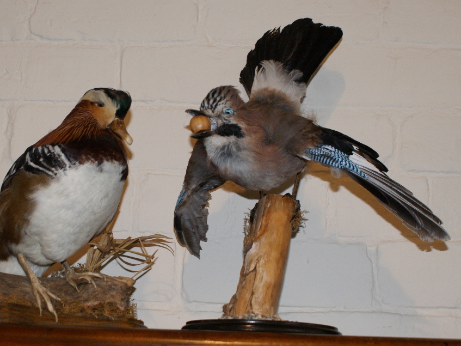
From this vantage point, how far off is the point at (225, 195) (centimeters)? 99.6 centimeters
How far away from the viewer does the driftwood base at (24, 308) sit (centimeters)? 79.4 centimeters
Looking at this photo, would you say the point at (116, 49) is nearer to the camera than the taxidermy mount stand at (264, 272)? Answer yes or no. no
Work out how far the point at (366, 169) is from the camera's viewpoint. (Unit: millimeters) 878 millimeters
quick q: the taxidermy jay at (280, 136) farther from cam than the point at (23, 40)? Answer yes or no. no
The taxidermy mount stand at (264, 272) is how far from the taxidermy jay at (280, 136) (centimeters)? 15.7 centimeters
